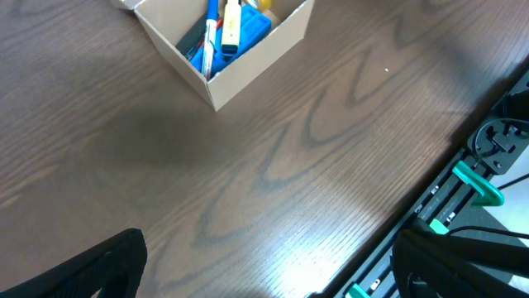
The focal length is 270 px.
To drag the box at (x=168, y=16) away from the centre of the photo, which way should it be pulled, left or right?
=> left
If the camera had to face the box at (x=168, y=16) squarely, which way would it rotate, left or right?
=> left
Shifting the gripper to the camera's left: is that moving closer to the marker at (x=212, y=16)?
=> yes
